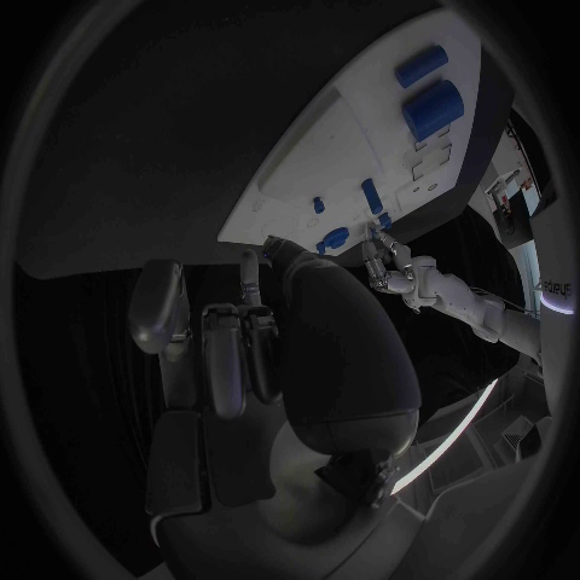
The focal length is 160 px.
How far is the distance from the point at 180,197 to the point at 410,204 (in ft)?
1.356

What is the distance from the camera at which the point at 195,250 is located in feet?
0.752

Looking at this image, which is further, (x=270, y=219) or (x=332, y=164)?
(x=270, y=219)

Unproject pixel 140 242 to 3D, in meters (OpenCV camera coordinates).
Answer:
(-0.187, -0.049, 0.158)

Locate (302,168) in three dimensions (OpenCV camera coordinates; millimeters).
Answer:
(16, -91, 137)

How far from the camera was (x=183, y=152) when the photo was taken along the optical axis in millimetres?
100

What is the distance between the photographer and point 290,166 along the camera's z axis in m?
0.131

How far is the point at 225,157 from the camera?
122 mm

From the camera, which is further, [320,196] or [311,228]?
[311,228]

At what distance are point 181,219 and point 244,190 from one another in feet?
0.263

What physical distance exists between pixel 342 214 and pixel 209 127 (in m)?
0.238

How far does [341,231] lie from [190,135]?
293 millimetres

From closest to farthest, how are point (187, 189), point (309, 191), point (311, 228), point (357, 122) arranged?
point (357, 122), point (187, 189), point (309, 191), point (311, 228)

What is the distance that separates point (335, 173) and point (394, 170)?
0.382ft

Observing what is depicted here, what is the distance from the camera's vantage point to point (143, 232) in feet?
0.486

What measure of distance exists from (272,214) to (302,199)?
0.158 ft

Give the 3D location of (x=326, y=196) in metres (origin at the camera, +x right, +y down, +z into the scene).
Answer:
(0.051, -0.092, 0.187)

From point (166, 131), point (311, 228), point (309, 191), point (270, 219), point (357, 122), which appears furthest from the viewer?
point (311, 228)

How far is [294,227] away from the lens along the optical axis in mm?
263

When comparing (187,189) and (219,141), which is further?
(187,189)

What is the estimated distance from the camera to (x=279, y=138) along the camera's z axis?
0.121m

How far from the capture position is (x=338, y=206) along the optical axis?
0.734 feet

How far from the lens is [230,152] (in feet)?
0.391
